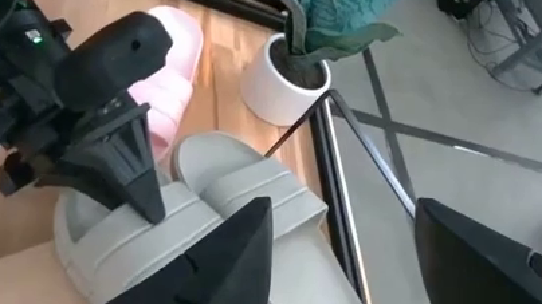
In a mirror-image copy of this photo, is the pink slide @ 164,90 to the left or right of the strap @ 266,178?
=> Right.
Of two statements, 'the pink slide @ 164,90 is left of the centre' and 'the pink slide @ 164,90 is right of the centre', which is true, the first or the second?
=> The first.
